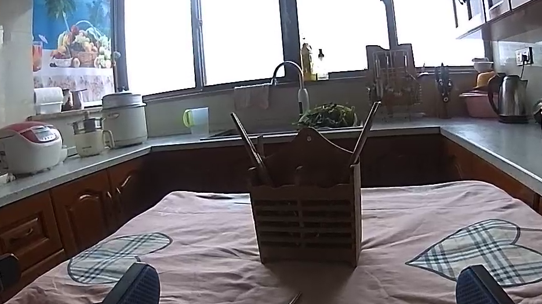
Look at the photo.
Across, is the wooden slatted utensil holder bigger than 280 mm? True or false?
false
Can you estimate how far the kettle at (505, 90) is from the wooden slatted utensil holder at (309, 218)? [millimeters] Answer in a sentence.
The wooden slatted utensil holder at (309, 218) and the kettle at (505, 90) sit about 1385 mm from each other.
